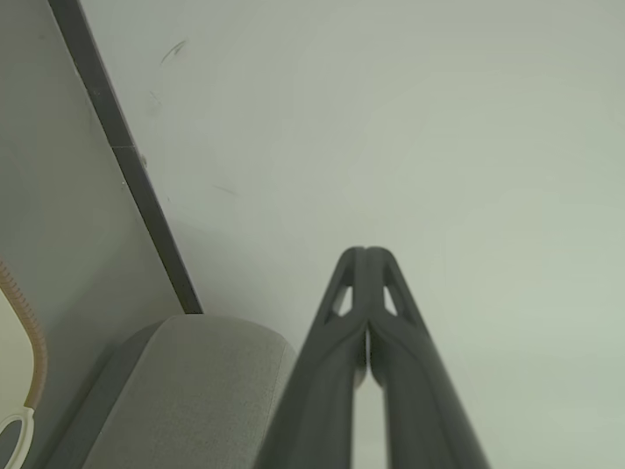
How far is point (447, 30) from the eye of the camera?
0.630 meters

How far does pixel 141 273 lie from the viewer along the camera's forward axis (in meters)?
0.971

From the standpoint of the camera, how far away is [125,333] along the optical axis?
0.915m

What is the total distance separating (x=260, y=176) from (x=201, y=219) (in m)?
0.174

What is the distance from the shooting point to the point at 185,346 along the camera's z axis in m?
0.747

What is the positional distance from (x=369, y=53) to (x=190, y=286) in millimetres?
666

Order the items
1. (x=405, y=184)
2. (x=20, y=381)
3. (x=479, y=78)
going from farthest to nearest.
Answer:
(x=405, y=184), (x=479, y=78), (x=20, y=381)

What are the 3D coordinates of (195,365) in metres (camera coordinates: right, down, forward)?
(-0.179, 0.203, 0.717)

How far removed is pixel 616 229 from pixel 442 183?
14.30 inches

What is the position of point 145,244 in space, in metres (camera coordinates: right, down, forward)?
(-0.354, 0.020, 0.986)

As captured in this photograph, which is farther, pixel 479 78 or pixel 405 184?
pixel 405 184

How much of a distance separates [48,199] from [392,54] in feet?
1.931

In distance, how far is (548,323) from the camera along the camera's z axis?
94.5 centimetres

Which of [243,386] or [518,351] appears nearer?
[243,386]

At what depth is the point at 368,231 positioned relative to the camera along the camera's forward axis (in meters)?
0.880

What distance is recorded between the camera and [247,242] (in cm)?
94.4

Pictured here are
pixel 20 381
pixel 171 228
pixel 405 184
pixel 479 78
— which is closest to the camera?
pixel 20 381

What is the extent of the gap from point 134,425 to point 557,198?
78.4 cm

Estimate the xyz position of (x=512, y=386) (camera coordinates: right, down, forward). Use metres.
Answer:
(0.521, 0.399, 1.094)

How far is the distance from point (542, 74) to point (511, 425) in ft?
3.274

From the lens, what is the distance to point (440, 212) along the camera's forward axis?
2.702 feet

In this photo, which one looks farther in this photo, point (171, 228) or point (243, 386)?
point (171, 228)

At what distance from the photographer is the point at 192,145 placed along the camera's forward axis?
0.825 m
